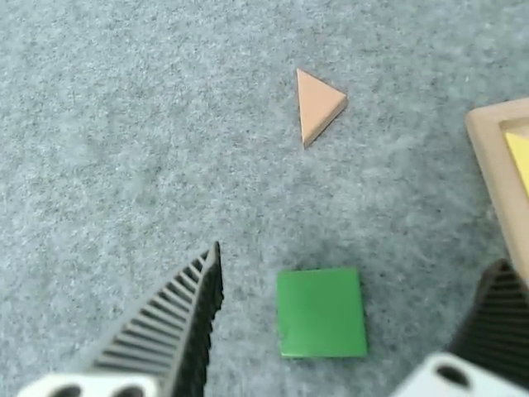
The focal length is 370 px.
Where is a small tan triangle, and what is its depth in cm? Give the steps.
Pixel: (316, 105)
Edges: (299, 108), (347, 103)
Span in the image = √((347 − 299)² + (108 − 103)²) = 48 px
Physical span ≈ 2.4 cm
Depth = focal length × physical span / span in the image = 370 × 2.4 / 48 = 18.5 cm
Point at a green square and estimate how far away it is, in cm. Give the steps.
Pixel: (321, 313)
Edges: (318, 268), (324, 356)
Span in the image = √((324 − 318)² + (356 − 268)²) = 88 px
Physical span ≈ 3.5 cm
Depth = focal length × physical span / span in the image = 370 × 3.5 / 88 = 14.7 cm
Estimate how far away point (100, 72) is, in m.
0.242
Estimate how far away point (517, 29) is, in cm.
17.5
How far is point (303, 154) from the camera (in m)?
0.189
